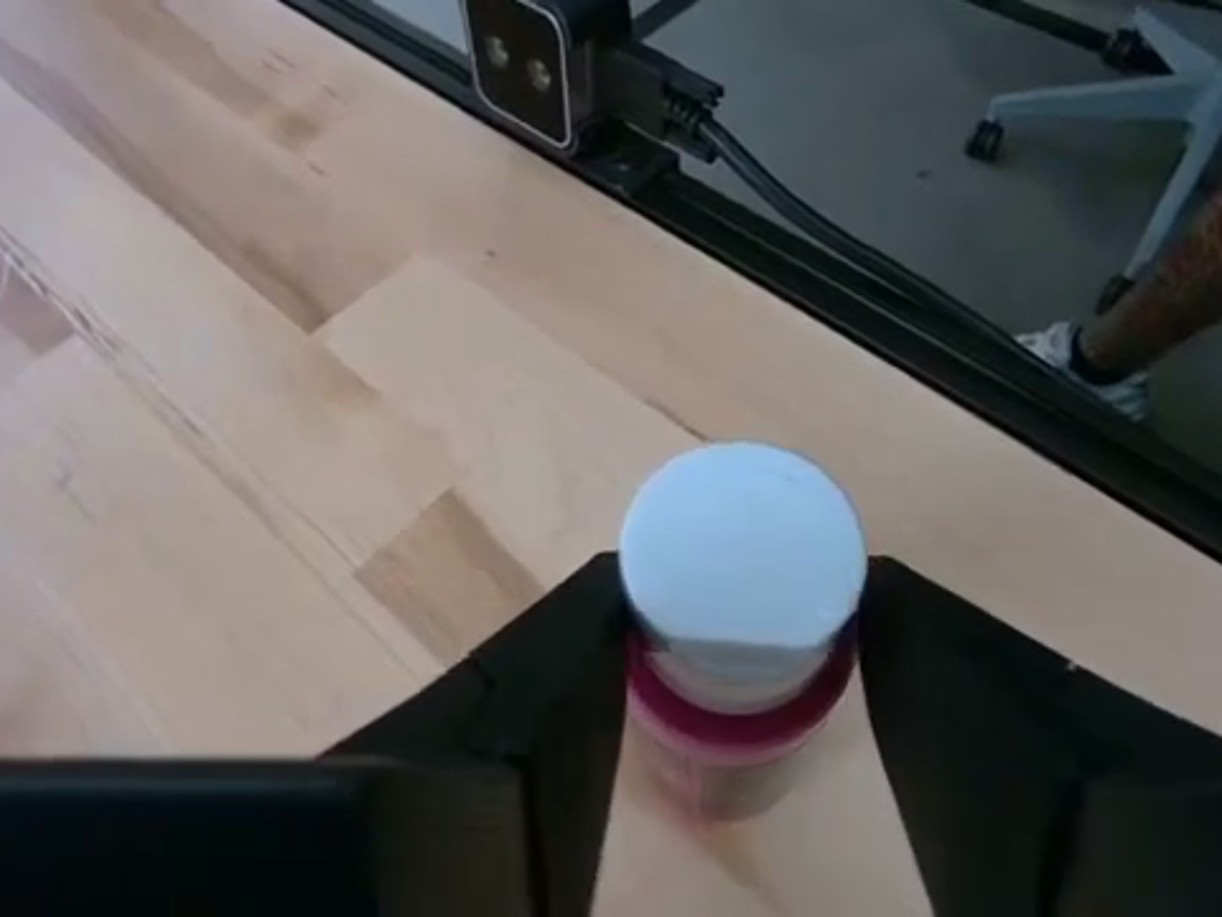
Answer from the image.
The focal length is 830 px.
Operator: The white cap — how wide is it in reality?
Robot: 0.026 m.
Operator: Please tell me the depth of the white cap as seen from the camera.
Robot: 0.092 m.
